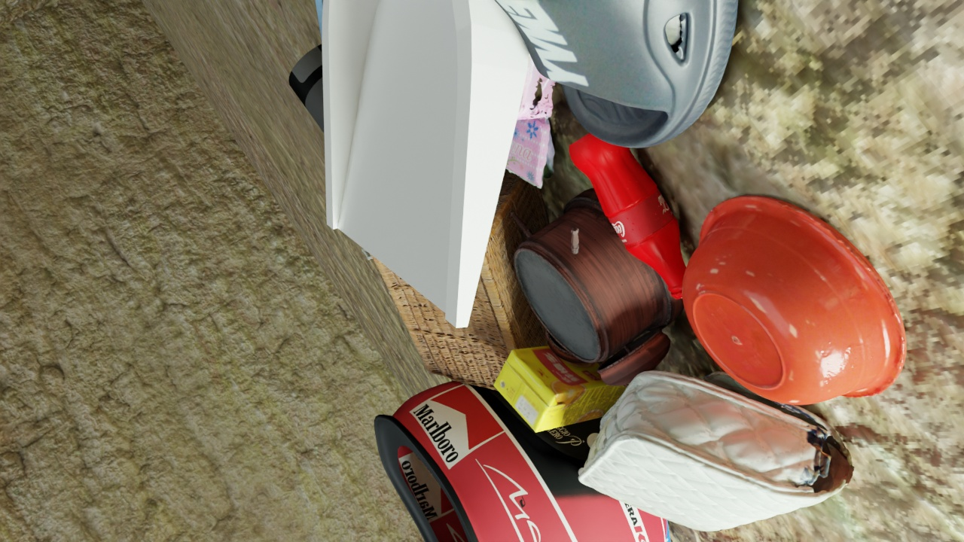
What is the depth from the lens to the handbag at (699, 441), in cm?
49.7
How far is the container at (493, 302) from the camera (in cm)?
60.7
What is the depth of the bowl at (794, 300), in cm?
37.6
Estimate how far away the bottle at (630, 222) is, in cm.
43.4
